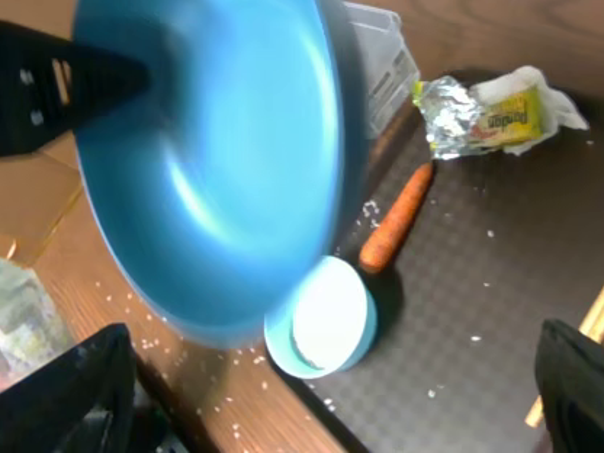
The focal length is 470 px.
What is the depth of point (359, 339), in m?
0.435
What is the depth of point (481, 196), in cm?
47.9
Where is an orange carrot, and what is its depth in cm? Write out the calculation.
Position in the image: (379, 249)
Edges: (365, 271), (433, 168)
Span in pixels = √((433 − 365)² + (271 − 168)²) = 123 px
Actual span ≈ 13.4 cm
Depth = focal length × actual span ÷ span in pixels = 470 × 13.4 ÷ 123 = 51.2 cm
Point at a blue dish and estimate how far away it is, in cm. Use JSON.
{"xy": [224, 157], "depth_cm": 25.3}
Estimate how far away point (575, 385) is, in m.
0.079
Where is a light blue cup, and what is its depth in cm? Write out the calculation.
Position in the image: (334, 278)
Edges: (282, 369), (363, 286)
Span in pixels = √((363 − 282)² + (369 − 286)²) = 116 px
Actual span ≈ 11.7 cm
Depth = focal length × actual span ÷ span in pixels = 470 × 11.7 ÷ 116 = 47.4 cm
